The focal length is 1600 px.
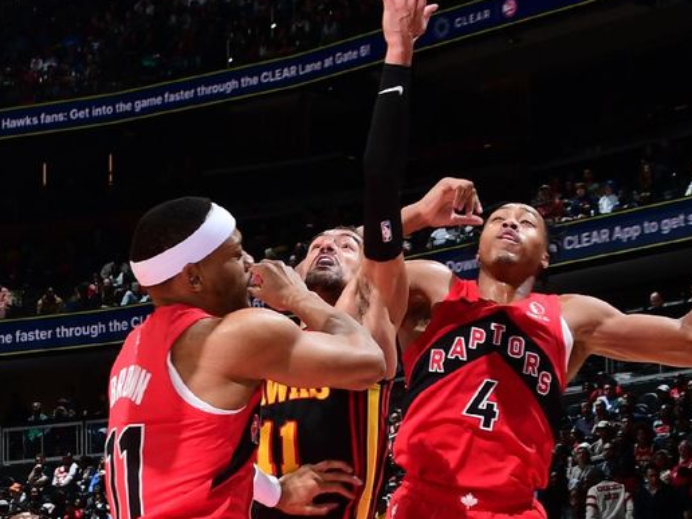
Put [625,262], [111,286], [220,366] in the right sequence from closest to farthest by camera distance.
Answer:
1. [220,366]
2. [625,262]
3. [111,286]

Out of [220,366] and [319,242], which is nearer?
[220,366]

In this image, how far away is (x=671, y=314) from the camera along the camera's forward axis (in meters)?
20.2

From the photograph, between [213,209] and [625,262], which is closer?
[213,209]

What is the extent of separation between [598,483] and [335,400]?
10.6 meters

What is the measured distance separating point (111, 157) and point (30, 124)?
4064 millimetres

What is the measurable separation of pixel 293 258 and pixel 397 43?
2098 cm

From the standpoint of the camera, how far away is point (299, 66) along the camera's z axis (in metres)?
28.4

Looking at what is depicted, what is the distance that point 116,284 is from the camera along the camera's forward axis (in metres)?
29.7

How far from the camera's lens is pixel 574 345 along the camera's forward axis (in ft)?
19.6

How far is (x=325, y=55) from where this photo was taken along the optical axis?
28.0m

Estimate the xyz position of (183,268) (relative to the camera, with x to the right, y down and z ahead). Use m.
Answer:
(-0.45, 0.03, 4.39)

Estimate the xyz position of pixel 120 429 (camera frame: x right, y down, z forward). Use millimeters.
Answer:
(-621, 468, 4389)

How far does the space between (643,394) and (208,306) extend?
14.8m

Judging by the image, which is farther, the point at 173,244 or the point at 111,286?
the point at 111,286

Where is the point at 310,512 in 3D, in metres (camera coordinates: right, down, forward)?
(-0.12, 0.84, 5.34)

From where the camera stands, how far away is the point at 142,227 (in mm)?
4395

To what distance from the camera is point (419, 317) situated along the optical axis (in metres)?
5.94

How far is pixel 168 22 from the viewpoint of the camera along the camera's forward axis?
32.4m

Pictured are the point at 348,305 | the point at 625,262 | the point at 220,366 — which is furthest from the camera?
the point at 625,262

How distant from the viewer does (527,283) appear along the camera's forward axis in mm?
6006

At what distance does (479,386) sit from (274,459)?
2.79 ft

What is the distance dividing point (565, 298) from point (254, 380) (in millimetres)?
2058
